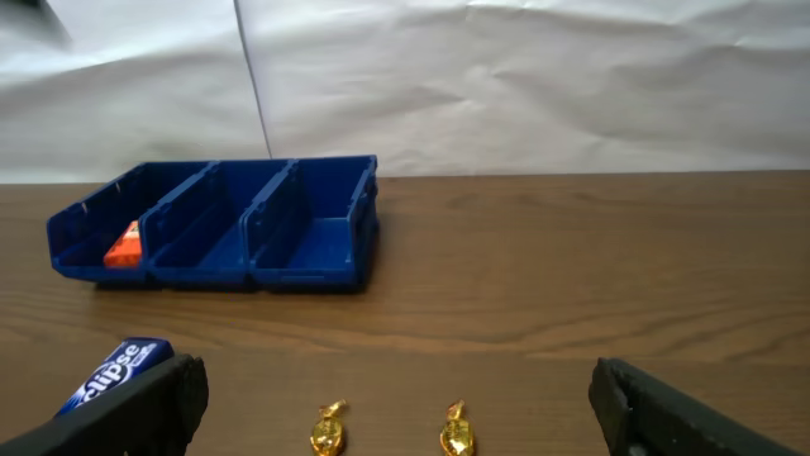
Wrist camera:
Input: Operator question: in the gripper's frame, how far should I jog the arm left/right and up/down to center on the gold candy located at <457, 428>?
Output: You'd move 1.3 inches to the right and 6.2 inches down.
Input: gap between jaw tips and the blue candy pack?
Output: About 11.3 inches from the blue candy pack.
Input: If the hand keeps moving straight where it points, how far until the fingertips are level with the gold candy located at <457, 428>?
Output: 3.8 inches forward.
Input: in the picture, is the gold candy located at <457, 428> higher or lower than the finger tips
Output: The gold candy located at <457, 428> is lower in the picture.
